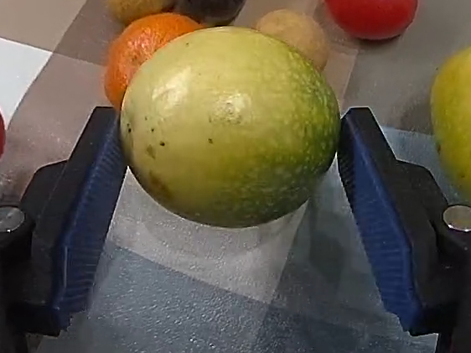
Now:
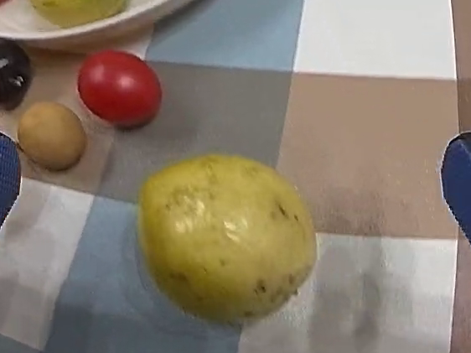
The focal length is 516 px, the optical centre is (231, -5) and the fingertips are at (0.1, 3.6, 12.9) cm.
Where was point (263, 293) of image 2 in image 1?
out of view
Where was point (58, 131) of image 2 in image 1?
[307, 38]
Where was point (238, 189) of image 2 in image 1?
out of view
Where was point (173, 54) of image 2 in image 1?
out of view
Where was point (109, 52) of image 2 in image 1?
out of view
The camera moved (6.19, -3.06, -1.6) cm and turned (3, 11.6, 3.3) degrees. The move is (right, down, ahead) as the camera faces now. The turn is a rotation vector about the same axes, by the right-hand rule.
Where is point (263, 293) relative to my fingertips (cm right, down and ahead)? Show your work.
In image 1: out of view, so can't triangulate
Estimated depth ≈ 12.9 cm
Right of the camera ≈ 0.9 cm
Down from the camera ≈ 8.5 cm
Offset = (right, down, depth) − fingertips = (0.9, 8.5, 12.9) − (0.1, 3.6, 12.9) = (0.8, 4.9, 0.0) cm
Between the fingers? no
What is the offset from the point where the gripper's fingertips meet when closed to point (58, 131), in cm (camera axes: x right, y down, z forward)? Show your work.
In image 1: (307, 38)
Lens distortion: too large to triangulate
Estimated depth ≈ 20.1 cm
Right of the camera ≈ -7.2 cm
Down from the camera ≈ 5.6 cm
Offset = (right, down, depth) − fingertips = (-7.2, 5.6, 20.1) − (0.1, 3.6, 12.9) = (-7.3, 2.0, 7.2) cm
Between the fingers? no
